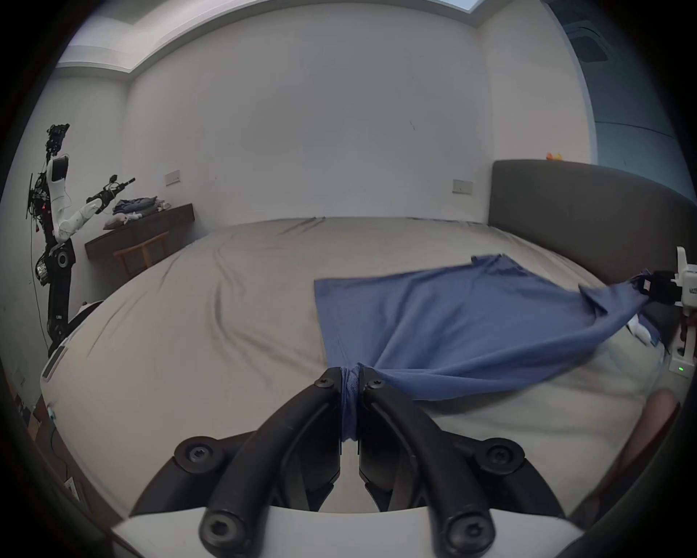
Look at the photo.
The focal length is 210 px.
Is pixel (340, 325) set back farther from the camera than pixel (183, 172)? No
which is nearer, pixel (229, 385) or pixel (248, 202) pixel (229, 385)
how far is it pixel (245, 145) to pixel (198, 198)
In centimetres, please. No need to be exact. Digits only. 54
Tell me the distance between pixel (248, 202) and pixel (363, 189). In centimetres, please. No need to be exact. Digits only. 78
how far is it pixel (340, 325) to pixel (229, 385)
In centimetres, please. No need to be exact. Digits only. 19
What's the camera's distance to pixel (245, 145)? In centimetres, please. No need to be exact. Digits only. 106
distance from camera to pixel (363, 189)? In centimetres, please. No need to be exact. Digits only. 124
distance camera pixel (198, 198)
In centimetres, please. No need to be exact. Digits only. 119
